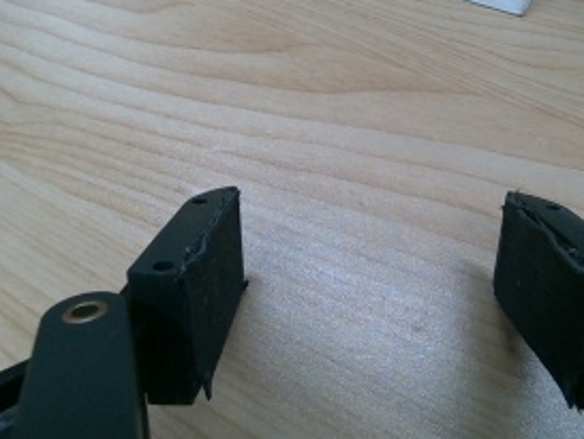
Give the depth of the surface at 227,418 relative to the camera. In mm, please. Around 92 mm.
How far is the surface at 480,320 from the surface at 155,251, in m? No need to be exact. approx 0.07 m
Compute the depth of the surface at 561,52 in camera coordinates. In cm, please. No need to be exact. Roughly 15 cm.
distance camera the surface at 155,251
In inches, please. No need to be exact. Approximately 3 in.
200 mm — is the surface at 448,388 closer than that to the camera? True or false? True
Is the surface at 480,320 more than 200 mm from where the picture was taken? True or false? False
